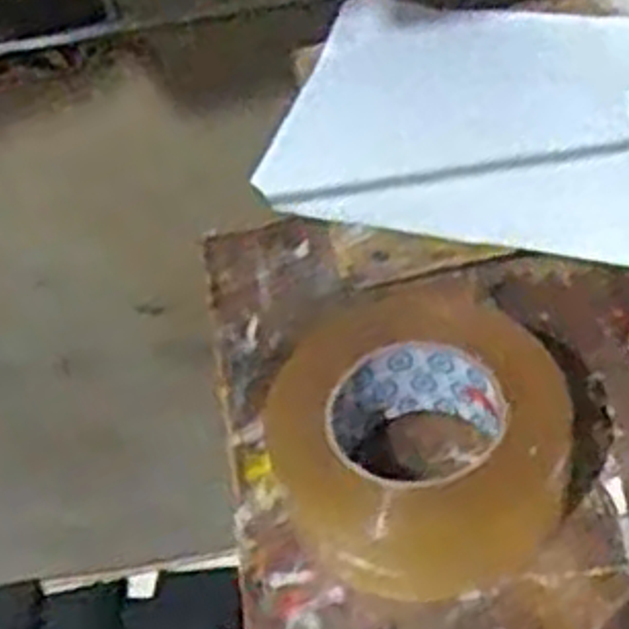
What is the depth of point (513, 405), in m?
0.539
